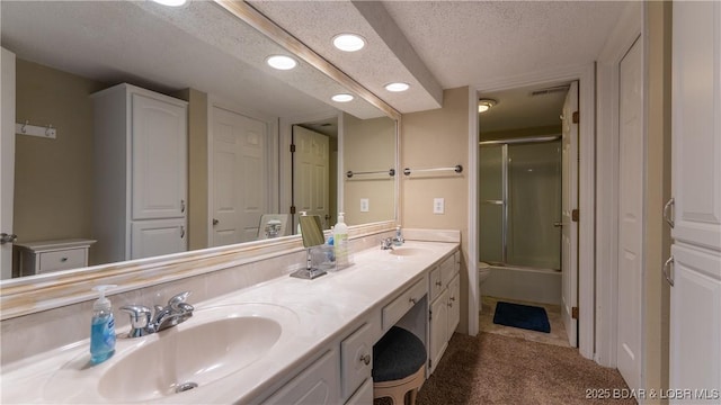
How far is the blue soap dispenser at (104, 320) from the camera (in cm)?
65.8
